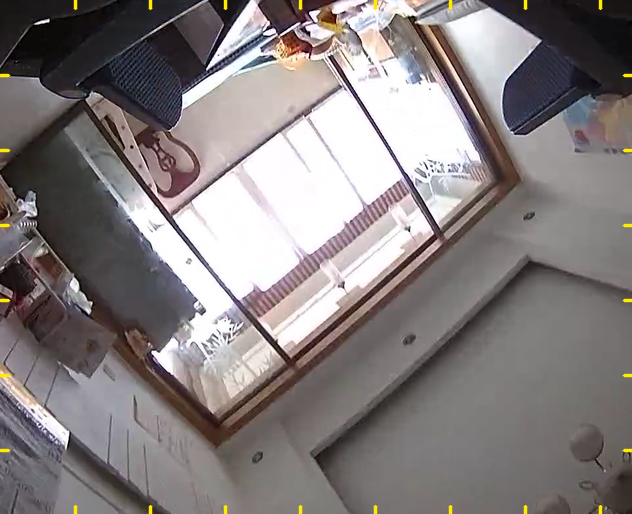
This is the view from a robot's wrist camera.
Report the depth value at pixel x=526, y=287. approx. 308 cm
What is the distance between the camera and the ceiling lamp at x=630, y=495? approx. 156 cm
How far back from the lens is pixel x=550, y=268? approx. 309 cm
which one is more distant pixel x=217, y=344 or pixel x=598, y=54 pixel x=217, y=344
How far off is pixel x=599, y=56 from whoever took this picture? approx. 7 cm
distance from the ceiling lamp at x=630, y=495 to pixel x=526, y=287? approx. 172 cm
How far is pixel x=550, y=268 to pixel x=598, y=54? approx. 339 cm
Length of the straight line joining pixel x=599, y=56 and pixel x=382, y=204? approx. 390 cm
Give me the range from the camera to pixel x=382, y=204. approx. 392 cm
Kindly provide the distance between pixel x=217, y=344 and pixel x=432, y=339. approx. 151 cm
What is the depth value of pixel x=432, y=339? approx. 311 cm
